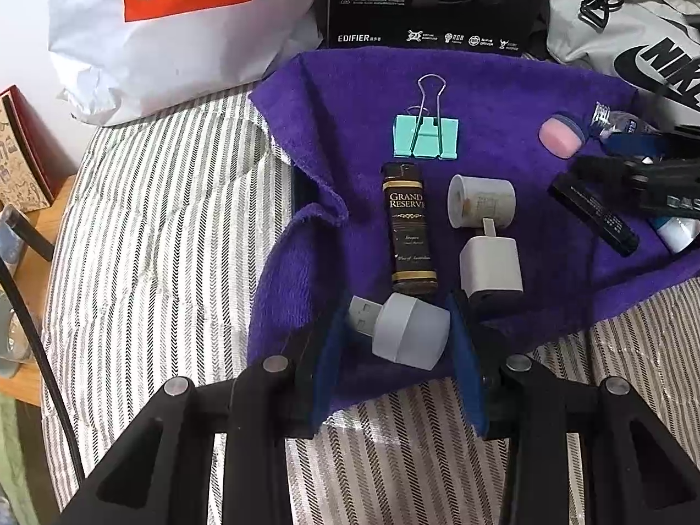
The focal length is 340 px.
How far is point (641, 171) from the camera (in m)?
0.148
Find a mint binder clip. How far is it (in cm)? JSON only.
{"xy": [426, 135], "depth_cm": 21.3}
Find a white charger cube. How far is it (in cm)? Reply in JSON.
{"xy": [490, 266], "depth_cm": 15.3}
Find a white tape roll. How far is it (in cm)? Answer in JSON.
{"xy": [480, 201], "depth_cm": 17.3}
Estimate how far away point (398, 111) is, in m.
0.238
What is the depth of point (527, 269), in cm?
18.4
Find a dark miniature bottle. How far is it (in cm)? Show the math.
Location: (409, 230)
Endpoints: (389, 233), (427, 229)
Apparent size = √((427 - 389)² + (233 - 229)²) = 38 px
Actual size ≈ 2.0 cm
Depth = focal length · actual size / apparent size = 340 · 2.0 / 38 = 17.9 cm
